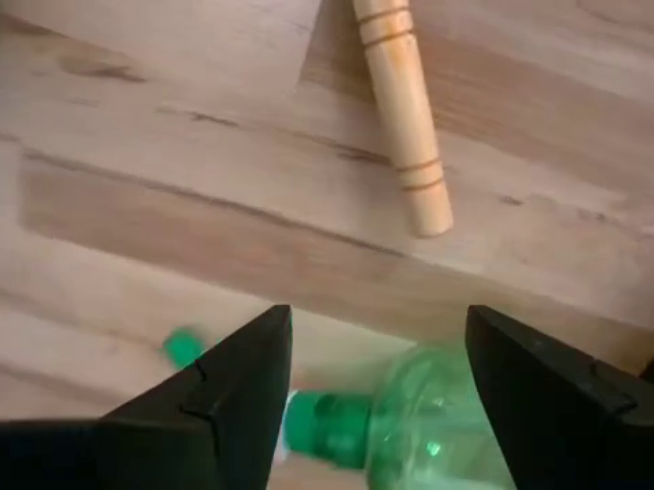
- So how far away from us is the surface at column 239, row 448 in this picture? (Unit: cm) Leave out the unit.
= 6.8
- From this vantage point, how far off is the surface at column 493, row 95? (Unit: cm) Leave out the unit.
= 15.9
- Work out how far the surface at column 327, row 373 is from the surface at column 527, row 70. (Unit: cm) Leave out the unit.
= 16.2
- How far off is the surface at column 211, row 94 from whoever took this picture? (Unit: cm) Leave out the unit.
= 16.6
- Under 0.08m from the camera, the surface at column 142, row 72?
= No.
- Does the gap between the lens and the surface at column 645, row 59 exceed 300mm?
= No.
